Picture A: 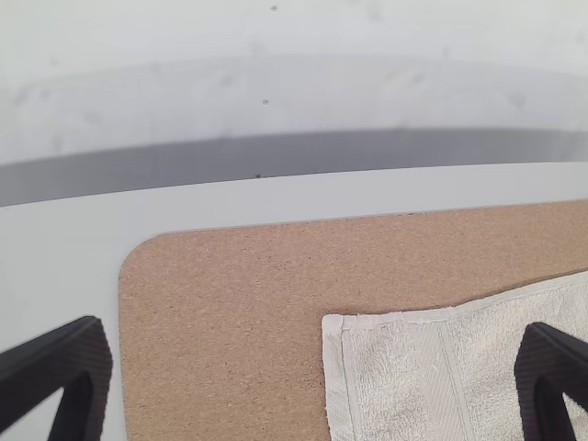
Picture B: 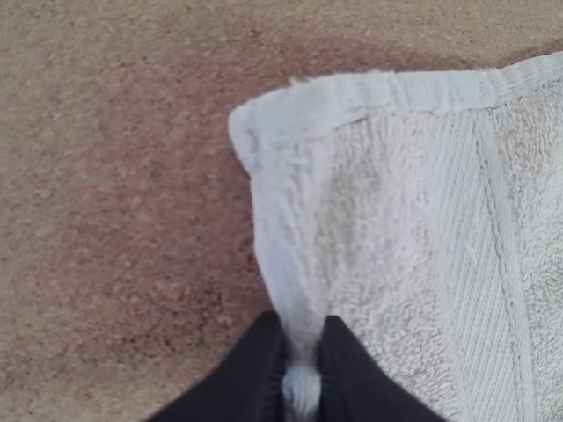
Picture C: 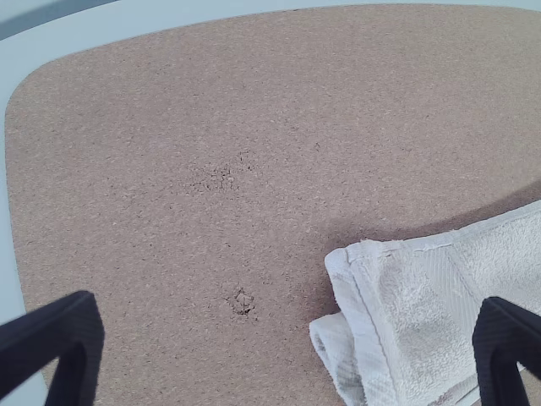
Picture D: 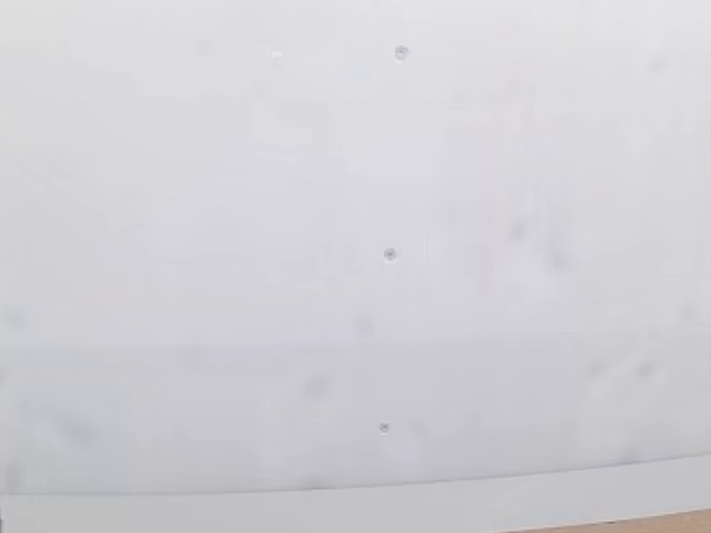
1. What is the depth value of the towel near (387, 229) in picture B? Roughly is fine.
0.12 m
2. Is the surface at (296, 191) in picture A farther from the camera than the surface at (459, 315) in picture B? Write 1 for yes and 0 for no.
1
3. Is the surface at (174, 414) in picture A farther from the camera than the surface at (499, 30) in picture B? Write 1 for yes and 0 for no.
1
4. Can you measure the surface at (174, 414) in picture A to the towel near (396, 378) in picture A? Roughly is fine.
0.14 m
